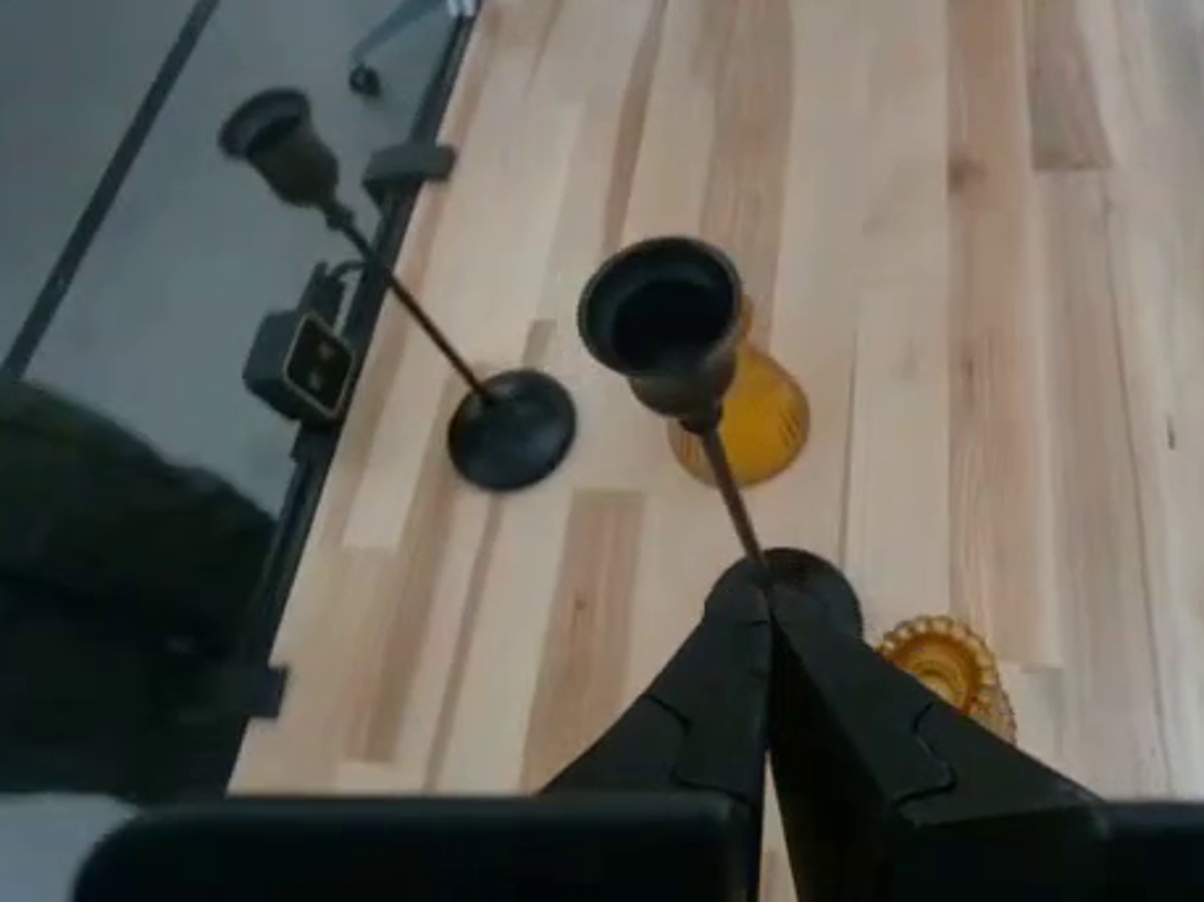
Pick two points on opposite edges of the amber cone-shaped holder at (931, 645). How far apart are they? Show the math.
Physical size ≈ 4.1 cm
Edges: (900, 623), (1007, 699)
Apparent size = √((1007 − 900)² + (699 − 623)²) = 131 px
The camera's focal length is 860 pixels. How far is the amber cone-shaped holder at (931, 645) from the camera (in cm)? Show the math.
Distance = focal length × physical size ÷ apparent size = 860 × 4.1 ÷ 131 = 26.9 cm
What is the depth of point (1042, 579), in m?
0.36
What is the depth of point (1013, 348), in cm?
40.6
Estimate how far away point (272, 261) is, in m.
1.80
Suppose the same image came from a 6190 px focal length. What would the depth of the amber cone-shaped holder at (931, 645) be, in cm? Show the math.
Distance = focal length × physical size ÷ apparent size = 6190 × 4.1 ÷ 131 = 193.7 cm
